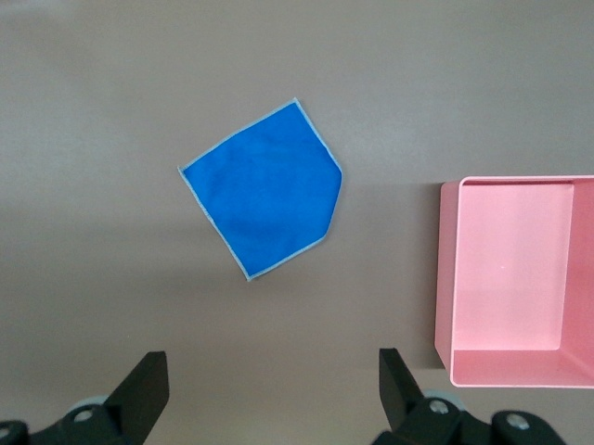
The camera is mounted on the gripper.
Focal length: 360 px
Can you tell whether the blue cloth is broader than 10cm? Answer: Yes.
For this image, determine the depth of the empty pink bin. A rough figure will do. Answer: 58cm.
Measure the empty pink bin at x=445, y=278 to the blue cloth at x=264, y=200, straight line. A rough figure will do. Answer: 33cm.
